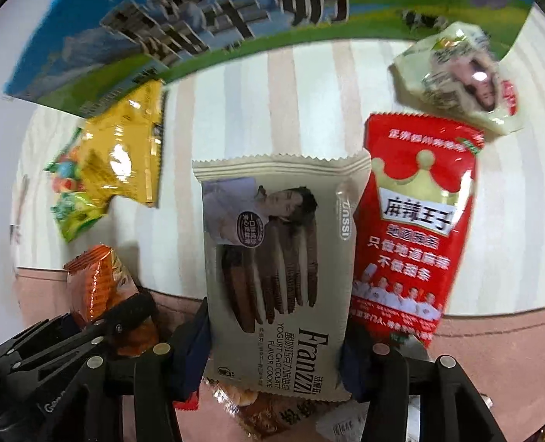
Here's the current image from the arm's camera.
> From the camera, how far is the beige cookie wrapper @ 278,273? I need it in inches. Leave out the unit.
3.2
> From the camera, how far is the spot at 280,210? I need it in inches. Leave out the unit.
3.2
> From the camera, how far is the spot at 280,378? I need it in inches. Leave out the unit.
3.3
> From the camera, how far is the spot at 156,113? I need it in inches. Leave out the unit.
6.3
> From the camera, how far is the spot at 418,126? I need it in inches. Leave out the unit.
4.0
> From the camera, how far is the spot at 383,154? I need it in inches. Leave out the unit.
4.3
